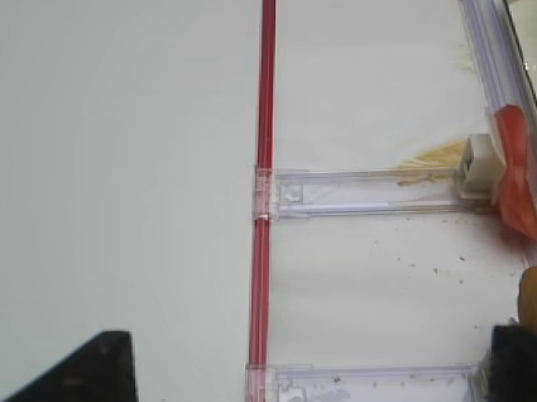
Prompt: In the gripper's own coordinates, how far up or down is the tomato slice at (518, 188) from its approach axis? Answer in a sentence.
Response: The gripper should go 0.037 m down.

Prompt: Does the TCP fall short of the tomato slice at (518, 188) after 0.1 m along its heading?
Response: Yes

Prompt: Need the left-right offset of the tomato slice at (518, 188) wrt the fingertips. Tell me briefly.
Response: Looks like 0.120 m to the right.

